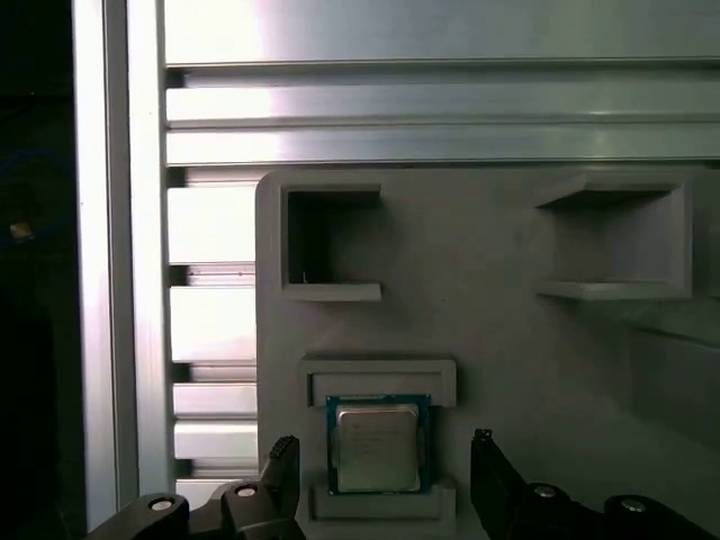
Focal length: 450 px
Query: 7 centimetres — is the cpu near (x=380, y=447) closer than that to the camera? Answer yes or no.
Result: no
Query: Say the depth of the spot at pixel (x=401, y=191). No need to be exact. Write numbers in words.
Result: seventeen centimetres
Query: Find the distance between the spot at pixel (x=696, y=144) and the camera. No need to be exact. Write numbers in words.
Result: eighteen centimetres
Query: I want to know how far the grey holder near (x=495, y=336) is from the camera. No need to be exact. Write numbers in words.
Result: seventeen centimetres
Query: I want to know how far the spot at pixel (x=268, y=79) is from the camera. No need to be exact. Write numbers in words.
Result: eighteen centimetres
